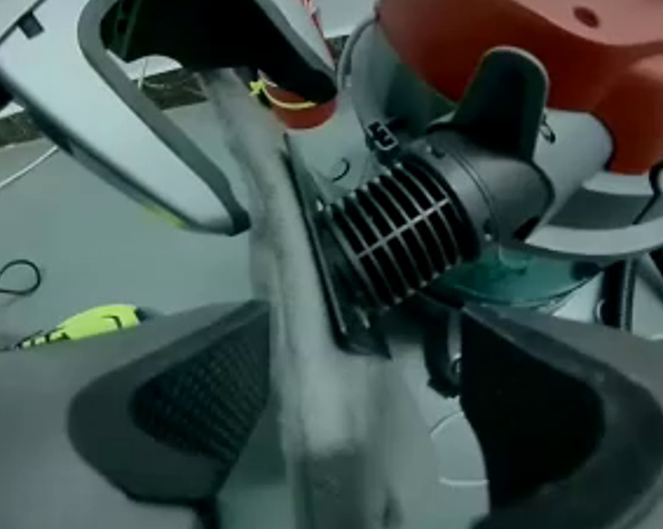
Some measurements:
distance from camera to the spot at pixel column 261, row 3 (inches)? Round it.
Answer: 4 in
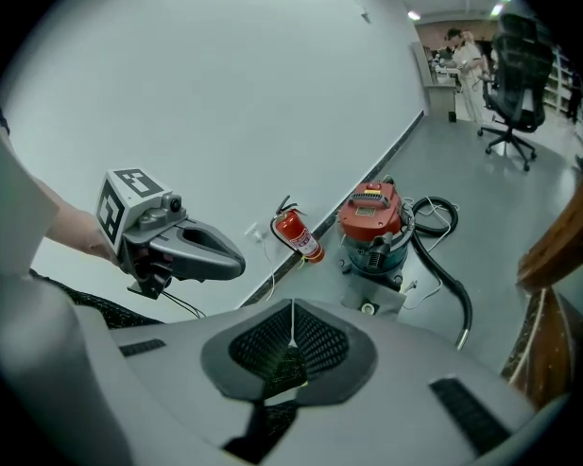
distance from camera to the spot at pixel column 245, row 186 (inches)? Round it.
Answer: 25 in
